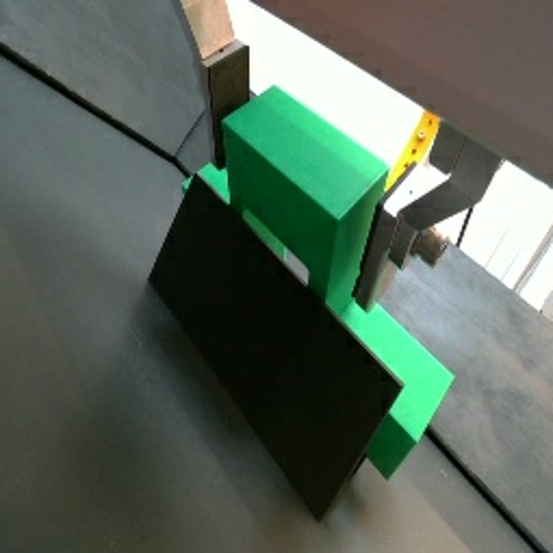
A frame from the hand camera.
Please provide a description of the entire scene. A green, angular object with a raised upper section is positioned between two gripper fingers, with a flat black panel along its near side. Beneath it is a dark grey surface crossed by a dark seam. The background beyond the gripper is bright white, with a small strip of yellow visible, and a dark, blurred shape occupies the upper right corner.
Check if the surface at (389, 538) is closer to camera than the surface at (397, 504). yes
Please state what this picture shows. The picture shows a robotic gripper with its two fingers on either side of a green, block-like piece that has a flat black panel in front of it, above a dark grey surface.
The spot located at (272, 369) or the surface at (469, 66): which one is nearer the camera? the surface at (469, 66)
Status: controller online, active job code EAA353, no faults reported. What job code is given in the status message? EAA353
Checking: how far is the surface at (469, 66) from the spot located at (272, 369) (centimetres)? about 10.0cm
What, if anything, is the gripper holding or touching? A green block-like object
